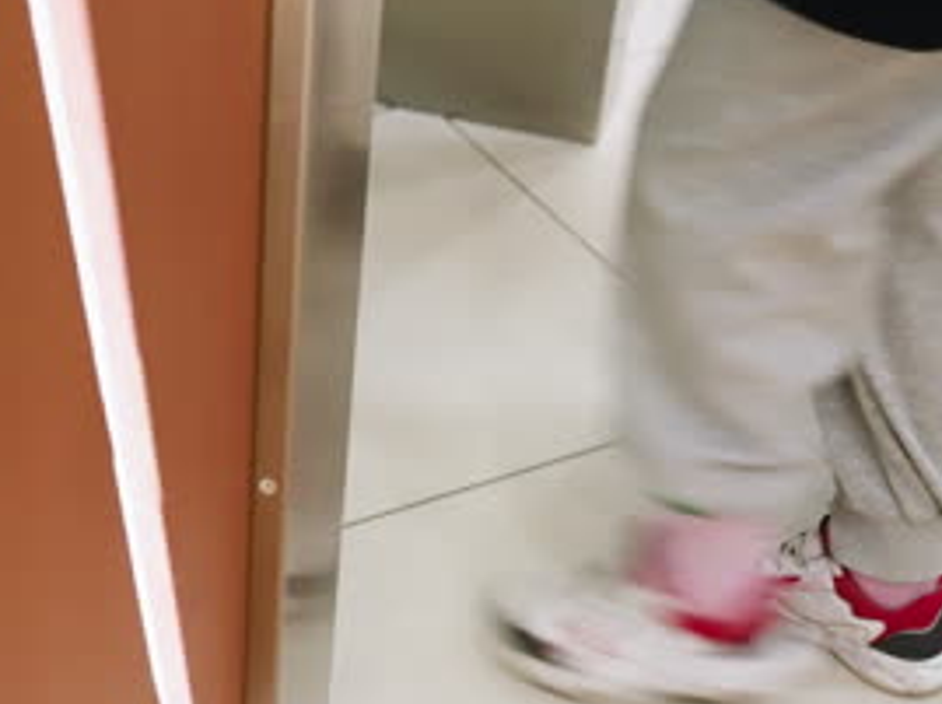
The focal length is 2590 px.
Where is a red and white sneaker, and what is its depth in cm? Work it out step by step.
Location: (639, 646)
Edge pixels: (495, 625), (814, 667)
Apparent span = sqrt((814 - 495)^2 + (667 - 625)^2) = 322 px
Physical span ≈ 22.6 cm
Distance from the camera = focal length * physical span / apparent span = 2590 * 22.6 / 322 = 181.8 cm
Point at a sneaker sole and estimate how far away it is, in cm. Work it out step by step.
Location: (656, 684)
Edge pixels: (502, 667), (800, 681)
Apparent span = sqrt((800 - 502)^2 + (681 - 667)^2) = 298 px
Physical span ≈ 21.1 cm
Distance from the camera = focal length * physical span / apparent span = 2590 * 21.1 / 298 = 183.4 cm
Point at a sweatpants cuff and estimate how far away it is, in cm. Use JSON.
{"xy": [891, 548], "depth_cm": 183.4}
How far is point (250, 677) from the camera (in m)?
1.53
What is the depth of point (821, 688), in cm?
186.1
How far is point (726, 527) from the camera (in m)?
1.76
